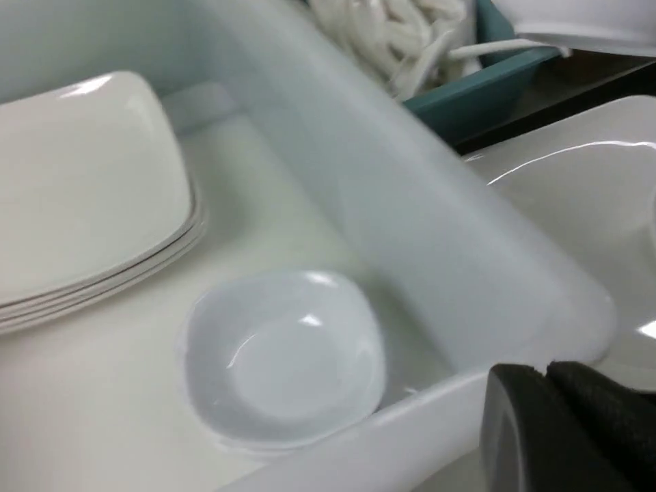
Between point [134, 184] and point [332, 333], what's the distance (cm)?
21.1 cm
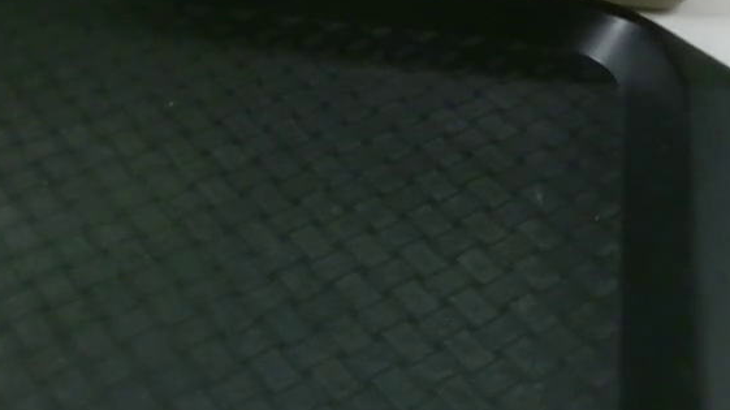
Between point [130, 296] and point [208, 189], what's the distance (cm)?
4.3 cm
